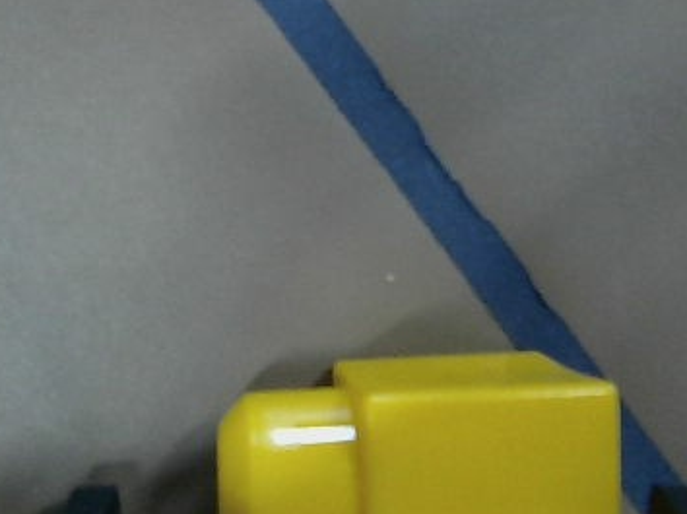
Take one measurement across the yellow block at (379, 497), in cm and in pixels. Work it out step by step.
Actual size ≈ 5.8 cm
Edges: (220, 497), (618, 497)
Size in the image = 618 − 220 = 398 px
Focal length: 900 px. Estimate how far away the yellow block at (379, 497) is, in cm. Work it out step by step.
Depth = focal length × actual size ÷ size in the image = 900 × 5.8 ÷ 398 = 13.1 cm
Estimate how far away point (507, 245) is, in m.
0.16
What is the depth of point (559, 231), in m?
0.16
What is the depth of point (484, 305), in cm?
16.1
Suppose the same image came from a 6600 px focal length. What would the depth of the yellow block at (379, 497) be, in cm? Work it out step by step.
Depth = focal length × actual size ÷ size in the image = 6600 × 5.8 ÷ 398 = 96.2 cm
